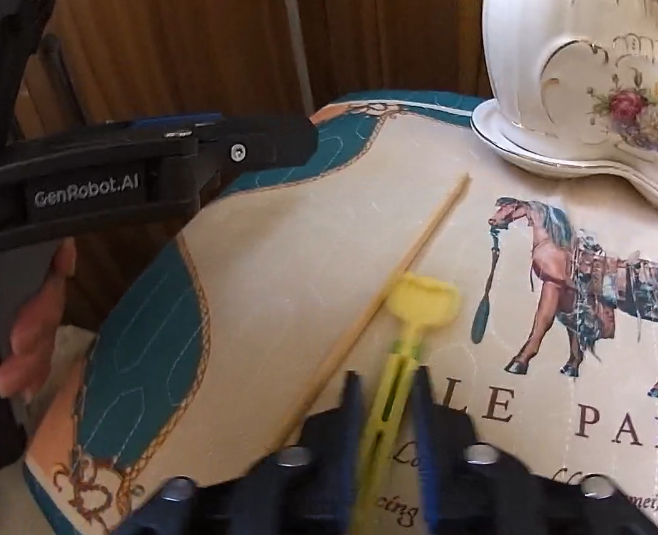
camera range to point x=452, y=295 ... 14.7 centimetres.
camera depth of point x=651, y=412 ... 9.3 centimetres.
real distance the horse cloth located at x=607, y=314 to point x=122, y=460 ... 20.3 centimetres.
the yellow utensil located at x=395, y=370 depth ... 12.6 centimetres.
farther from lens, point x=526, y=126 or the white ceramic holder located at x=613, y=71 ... Point x=526, y=126.
